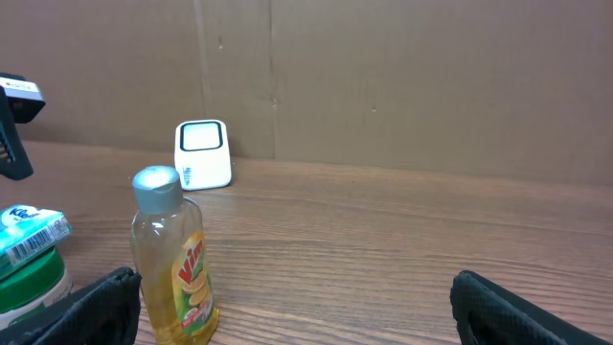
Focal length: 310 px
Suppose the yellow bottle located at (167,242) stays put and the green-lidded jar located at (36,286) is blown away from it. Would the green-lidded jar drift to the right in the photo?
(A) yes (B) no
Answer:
B
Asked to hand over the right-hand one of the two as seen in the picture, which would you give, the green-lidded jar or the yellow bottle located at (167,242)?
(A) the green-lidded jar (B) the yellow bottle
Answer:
B
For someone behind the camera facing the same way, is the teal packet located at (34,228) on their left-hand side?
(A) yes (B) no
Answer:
A
